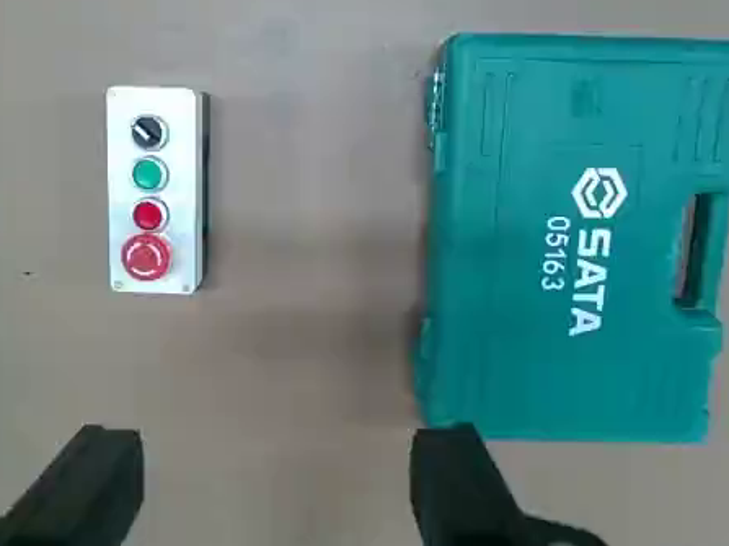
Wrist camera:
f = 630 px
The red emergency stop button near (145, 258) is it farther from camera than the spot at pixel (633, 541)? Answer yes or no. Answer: no
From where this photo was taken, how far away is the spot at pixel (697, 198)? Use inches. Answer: Around 22.2 in.
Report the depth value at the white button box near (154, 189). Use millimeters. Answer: 494 mm from the camera.
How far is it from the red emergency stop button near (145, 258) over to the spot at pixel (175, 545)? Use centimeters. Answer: About 33.7 cm.
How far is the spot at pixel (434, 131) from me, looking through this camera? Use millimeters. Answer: It's about 526 mm away.
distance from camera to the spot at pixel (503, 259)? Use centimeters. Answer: The spot at pixel (503, 259) sits about 52.8 cm away.
